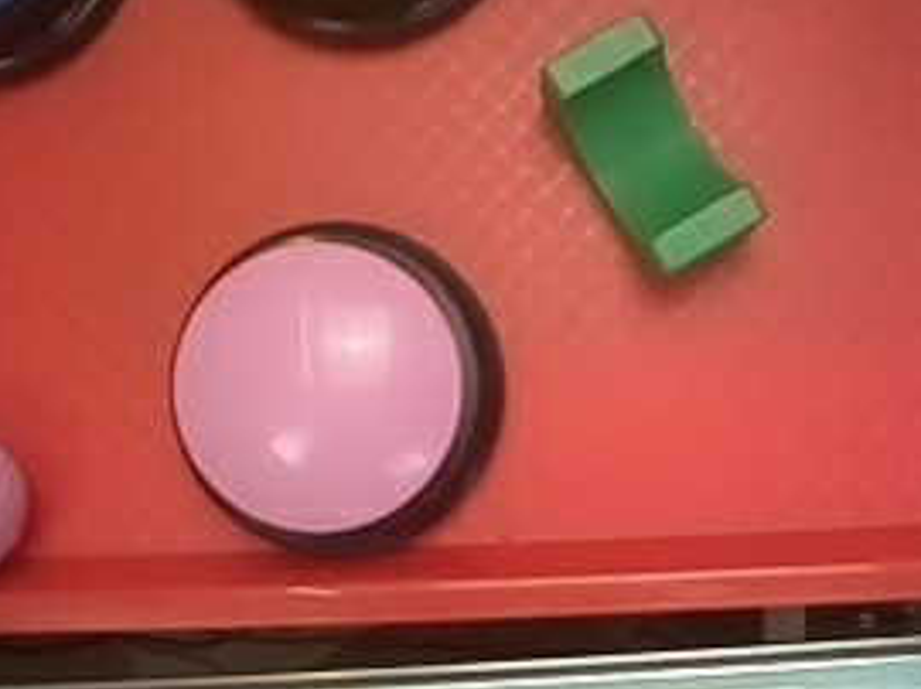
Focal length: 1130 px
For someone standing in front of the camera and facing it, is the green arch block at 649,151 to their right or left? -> left
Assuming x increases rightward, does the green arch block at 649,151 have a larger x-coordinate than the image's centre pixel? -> yes
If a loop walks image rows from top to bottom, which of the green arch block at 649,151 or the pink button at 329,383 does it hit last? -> the pink button
